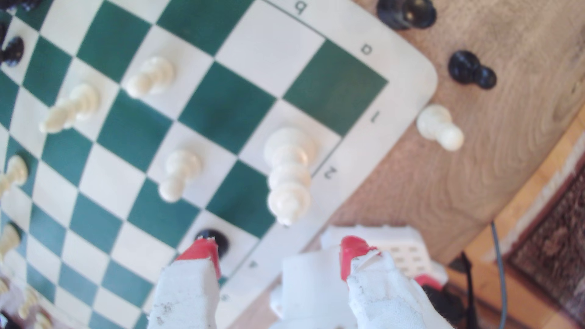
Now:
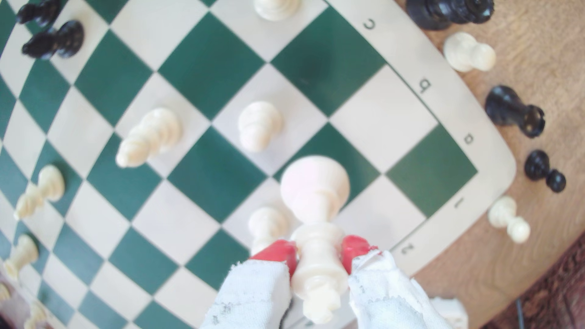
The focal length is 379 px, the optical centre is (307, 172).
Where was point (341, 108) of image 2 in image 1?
[223, 45]
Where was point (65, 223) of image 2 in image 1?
[33, 202]
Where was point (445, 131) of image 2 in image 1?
[336, 46]
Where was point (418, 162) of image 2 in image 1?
[314, 81]
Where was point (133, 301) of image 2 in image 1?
[96, 264]
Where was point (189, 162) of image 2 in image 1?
[110, 123]
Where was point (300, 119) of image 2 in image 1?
[189, 64]
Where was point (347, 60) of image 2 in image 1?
[220, 0]
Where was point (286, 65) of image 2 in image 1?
[169, 22]
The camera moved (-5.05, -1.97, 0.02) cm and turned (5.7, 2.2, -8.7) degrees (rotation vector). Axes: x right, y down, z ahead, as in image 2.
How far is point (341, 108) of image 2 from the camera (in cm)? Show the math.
In image 1: (223, 45)
Lens distortion: too large to triangulate
Estimated depth ≈ 16.1 cm
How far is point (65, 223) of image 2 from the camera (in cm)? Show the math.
In image 1: (33, 202)
Lens distortion: too large to triangulate
Estimated depth ≈ 17.8 cm
